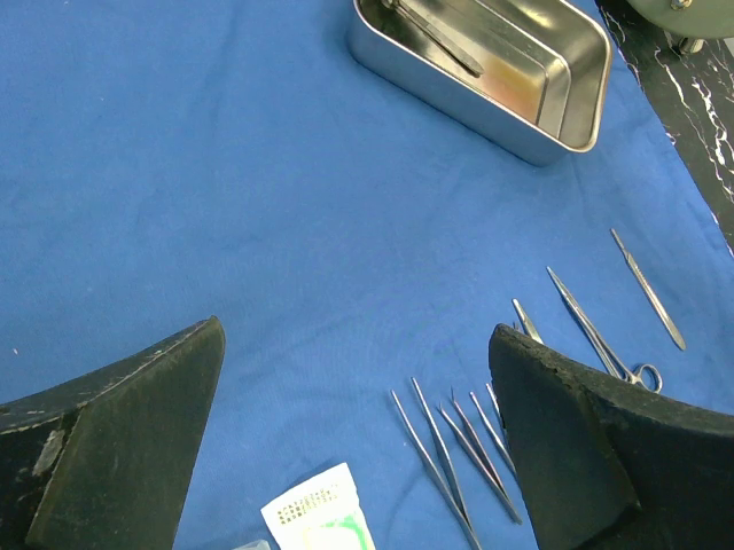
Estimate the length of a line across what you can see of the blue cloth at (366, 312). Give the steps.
Physical size: about 34.0 cm
Endpoints: (366, 70), (366, 516)
Apparent size = 516 - 70 = 446 px
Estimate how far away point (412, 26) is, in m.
0.40
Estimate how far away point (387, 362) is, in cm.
32.4
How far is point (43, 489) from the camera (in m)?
0.07
